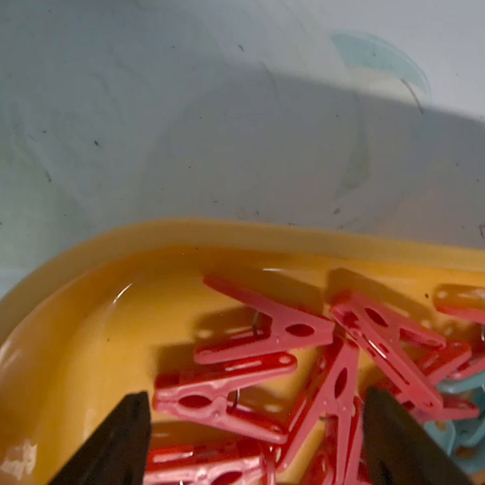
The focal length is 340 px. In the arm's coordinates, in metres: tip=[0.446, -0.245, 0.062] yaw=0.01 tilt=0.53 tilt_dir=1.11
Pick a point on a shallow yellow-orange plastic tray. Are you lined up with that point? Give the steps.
Shallow yellow-orange plastic tray: pixel (104, 319)
Going straight down, the gripper lands at: (232, 341)
Error right in the image ≈ -0.047 m
Error up in the image ≈ 0.010 m
Image right, in the arm's axes = (cos(yaw), sin(yaw)) = (cos(0.01), sin(0.01)) = (1.000, 0.010)
Image up, in the arm's axes = (-sin(yaw), cos(yaw)) = (-0.010, 1.000)
Move = error right * image right + error up * image up = -0.047 * (1.000, 0.010) + 0.010 * (-0.010, 1.000) = (-0.047, 0.010) m
Goal = tip + move = (0.446, -0.245) + (-0.047, 0.010) = (0.399, -0.235) m
Length of the move = sqrt((-0.047)^2 + 0.010^2) = 0.048 m
Lined up (within 0.02 m)? 0.048 >= 0.02, so no
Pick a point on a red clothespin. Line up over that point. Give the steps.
Red clothespin: pixel (294, 329)
Going straight down, the gripper lands at: (232, 341)
Error right in the image ≈ 0.025 m
Error up in the image ≈ 0.002 m
Image right, in the arm's axes = (cos(yaw), sin(yaw)) = (cos(0.01), sin(0.01)) = (1.000, 0.010)
Image up, in the arm's axes = (-sin(yaw), cos(yaw)) = (-0.010, 1.000)
Move = error right * image right + error up * image up = 0.025 * (1.000, 0.010) + 0.002 * (-0.010, 1.000) = (0.025, 0.002) m
Goal = tip + move = (0.446, -0.245) + (0.025, 0.002) = (0.471, -0.243) m
Length of the move = sqrt(0.025^2 + 0.002^2) = 0.025 m
Lined up before moving (within 0.02 m)? 0.025 >= 0.02, so no
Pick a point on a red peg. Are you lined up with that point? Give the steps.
Red peg: pixel (327, 396)
Going straight down, the gripper lands at: (232, 341)
Error right in the image ≈ 0.039 m
Error up in the image ≈ -0.023 m
Image right, in the arm's axes = (cos(yaw), sin(yaw)) = (cos(0.01), sin(0.01)) = (1.000, 0.010)
Image up, in the arm's axes = (-sin(yaw), cos(yaw)) = (-0.010, 1.000)
Move = error right * image right + error up * image up = 0.039 * (1.000, 0.010) + (-0.023) * (-0.010, 1.000) = (0.039, -0.023) m
Goal = tip + move = (0.446, -0.245) + (0.039, -0.023) = (0.485, -0.268) m
Length of the move = sqrt(0.039^2 + (-0.023)^2) = 0.045 m
Lined up (within 0.02 m)? 0.045 >= 0.02, so no
